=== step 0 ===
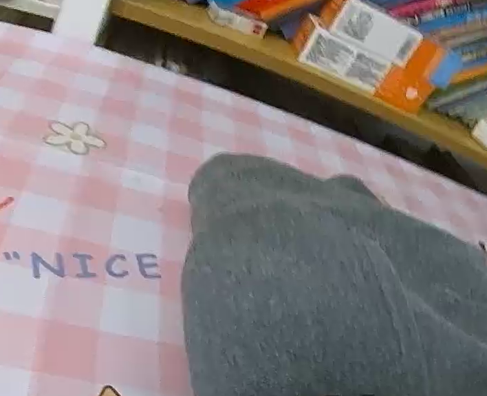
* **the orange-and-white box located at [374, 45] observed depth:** 474 millimeters
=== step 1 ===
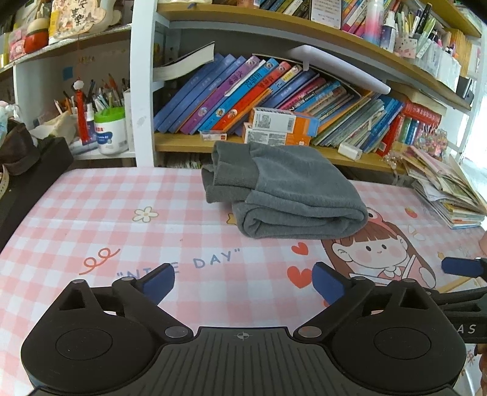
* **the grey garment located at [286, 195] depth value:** 274 millimeters
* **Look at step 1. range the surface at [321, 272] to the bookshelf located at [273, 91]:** 440 millimeters
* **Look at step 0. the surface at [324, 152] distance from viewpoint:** 436 millimeters
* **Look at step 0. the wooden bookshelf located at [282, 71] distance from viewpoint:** 476 millimeters
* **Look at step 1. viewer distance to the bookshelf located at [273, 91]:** 449 millimeters
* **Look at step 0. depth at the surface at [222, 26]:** 473 millimeters
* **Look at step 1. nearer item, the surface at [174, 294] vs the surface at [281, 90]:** The surface at [174, 294]
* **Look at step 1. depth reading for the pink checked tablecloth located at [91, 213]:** 301 millimeters
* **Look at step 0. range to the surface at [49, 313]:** 199 millimeters
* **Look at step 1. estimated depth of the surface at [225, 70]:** 415 millimeters
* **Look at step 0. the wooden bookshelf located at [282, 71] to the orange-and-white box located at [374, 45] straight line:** 93 millimeters
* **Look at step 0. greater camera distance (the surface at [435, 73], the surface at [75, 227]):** The surface at [435, 73]
